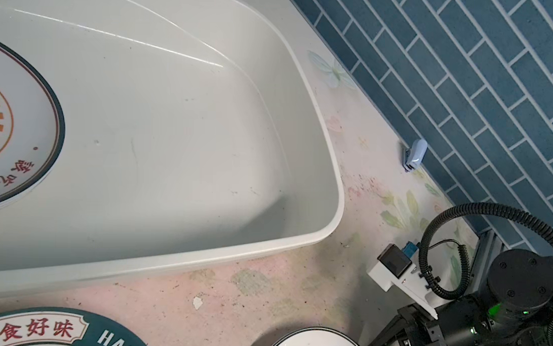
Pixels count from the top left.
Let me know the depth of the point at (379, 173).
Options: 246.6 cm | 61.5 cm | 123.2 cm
61.5 cm
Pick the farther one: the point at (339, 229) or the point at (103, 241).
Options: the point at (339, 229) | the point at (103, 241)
the point at (339, 229)
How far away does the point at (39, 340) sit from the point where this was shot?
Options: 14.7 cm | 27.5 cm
27.5 cm
